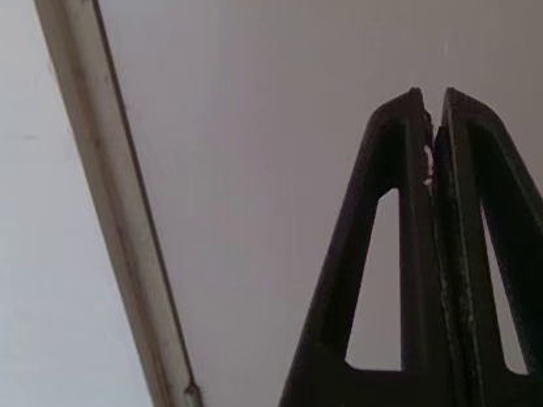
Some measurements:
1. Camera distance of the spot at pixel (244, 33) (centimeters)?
The depth is 65.2 cm.
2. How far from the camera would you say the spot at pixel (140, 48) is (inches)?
The depth is 26.4 in.
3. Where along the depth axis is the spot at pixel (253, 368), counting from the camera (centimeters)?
Estimated at 88.1 cm.
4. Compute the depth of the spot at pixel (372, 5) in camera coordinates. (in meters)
0.625 m.
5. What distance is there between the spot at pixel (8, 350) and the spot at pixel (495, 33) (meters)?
Straight line: 0.544 m.
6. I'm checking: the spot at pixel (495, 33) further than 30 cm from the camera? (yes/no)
yes
